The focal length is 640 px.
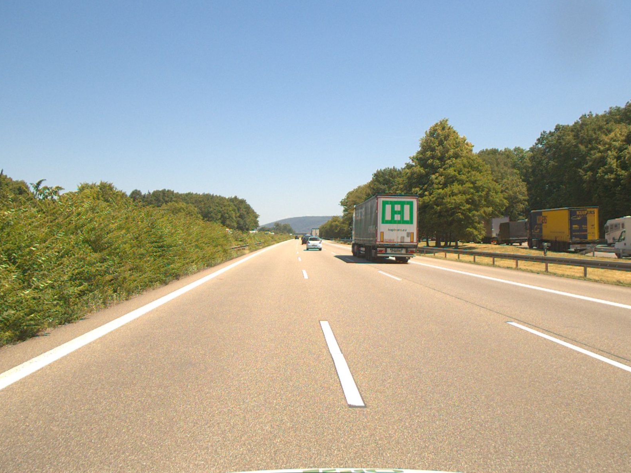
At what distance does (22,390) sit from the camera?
643 cm

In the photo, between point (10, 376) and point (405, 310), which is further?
point (405, 310)

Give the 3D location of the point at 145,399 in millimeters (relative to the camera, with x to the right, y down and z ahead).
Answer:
(-1592, 1454, 5982)

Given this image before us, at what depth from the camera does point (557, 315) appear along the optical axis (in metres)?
12.8

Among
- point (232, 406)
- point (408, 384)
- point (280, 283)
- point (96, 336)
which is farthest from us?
point (280, 283)

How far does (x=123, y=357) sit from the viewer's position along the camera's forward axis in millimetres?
8049

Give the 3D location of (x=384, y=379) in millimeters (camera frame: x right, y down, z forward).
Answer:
(754, 1487, 6955)

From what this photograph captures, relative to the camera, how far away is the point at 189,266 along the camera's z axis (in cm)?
2268

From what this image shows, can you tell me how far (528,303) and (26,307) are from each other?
1103cm

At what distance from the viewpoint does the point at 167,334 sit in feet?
33.0

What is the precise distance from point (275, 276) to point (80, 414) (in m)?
19.4

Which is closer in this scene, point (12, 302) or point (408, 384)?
point (408, 384)

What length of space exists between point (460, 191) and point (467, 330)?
6865cm

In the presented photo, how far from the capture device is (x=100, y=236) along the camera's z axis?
14384 millimetres

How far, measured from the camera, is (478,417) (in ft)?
18.0

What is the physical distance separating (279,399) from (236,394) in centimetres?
47

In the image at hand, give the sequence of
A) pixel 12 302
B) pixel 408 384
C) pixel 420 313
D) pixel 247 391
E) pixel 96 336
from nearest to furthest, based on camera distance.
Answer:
pixel 247 391 → pixel 408 384 → pixel 12 302 → pixel 96 336 → pixel 420 313

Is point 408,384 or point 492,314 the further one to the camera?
point 492,314

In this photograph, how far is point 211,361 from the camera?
7869 mm

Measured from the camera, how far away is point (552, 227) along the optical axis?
61.3 m

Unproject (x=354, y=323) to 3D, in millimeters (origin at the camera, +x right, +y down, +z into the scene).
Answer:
(703, 1488, 11383)

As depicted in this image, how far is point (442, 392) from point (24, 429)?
392cm

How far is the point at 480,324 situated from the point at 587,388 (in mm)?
4829
